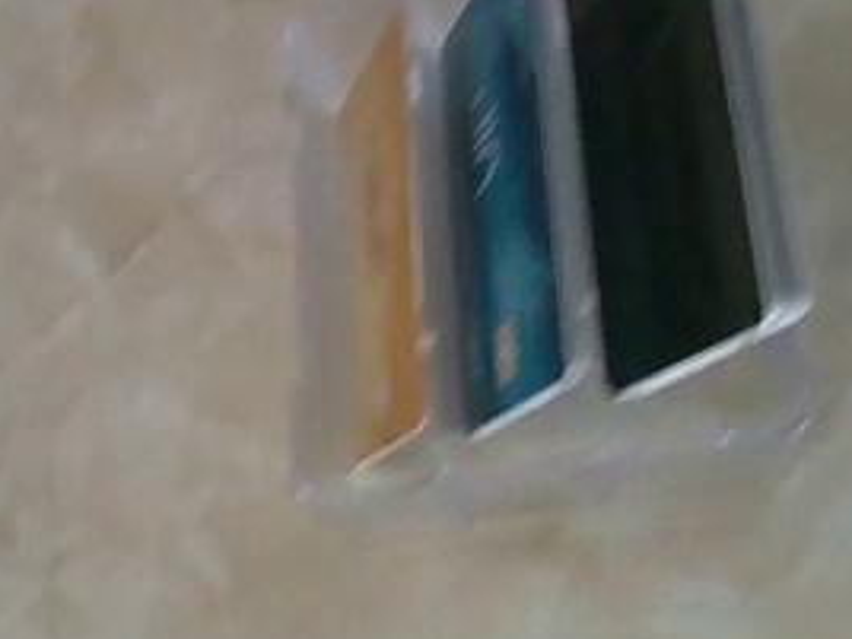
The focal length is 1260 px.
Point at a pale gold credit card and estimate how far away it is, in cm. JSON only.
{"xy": [389, 364], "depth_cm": 24.4}
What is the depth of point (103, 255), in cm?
34.1
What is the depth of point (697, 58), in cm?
19.1
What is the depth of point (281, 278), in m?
0.307
